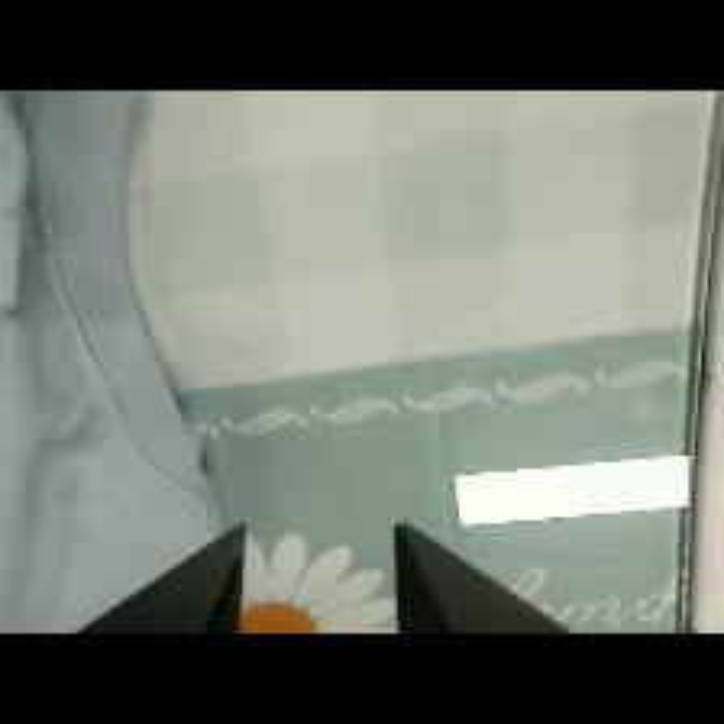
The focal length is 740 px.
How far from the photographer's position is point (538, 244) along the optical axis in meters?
0.269

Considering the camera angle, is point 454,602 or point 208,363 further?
point 208,363

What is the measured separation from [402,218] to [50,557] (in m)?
0.230

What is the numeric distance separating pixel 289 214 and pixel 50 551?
0.664ft

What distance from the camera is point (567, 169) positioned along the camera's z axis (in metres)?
0.254

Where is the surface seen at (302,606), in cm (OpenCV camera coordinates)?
(-0.6, 10.2, 36.9)

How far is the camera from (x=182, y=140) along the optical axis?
24.8 centimetres

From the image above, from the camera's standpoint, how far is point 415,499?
1.094 ft

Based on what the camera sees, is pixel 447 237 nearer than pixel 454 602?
No

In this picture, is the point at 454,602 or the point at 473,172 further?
the point at 473,172

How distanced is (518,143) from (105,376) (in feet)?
0.590

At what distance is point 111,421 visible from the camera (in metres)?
0.315

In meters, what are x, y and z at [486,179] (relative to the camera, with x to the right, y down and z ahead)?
(0.059, -0.077, 0.256)

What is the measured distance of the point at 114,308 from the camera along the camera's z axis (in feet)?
0.934

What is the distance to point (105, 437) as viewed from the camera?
0.319 metres

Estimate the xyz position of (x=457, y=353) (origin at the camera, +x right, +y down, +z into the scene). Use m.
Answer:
(0.057, -0.019, 0.294)

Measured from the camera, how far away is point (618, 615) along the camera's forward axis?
14.50 inches

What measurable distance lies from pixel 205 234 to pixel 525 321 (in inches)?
4.95

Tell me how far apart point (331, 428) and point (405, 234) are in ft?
0.295

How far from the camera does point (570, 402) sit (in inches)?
12.06

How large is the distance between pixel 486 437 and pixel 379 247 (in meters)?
0.099
